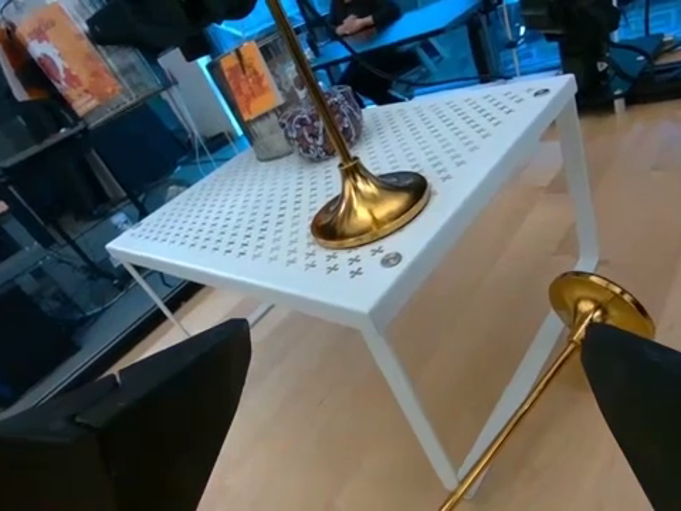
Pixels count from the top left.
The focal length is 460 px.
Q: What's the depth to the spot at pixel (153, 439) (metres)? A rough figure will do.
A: 0.07 m.
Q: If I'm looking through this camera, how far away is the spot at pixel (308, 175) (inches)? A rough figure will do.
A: 14 in.
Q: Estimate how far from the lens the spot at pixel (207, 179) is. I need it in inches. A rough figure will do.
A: 18 in.
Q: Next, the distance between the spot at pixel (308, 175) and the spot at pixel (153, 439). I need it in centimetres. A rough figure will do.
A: 29 cm.
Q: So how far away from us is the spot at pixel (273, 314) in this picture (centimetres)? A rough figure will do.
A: 51 cm.
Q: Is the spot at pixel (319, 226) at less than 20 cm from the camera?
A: No.
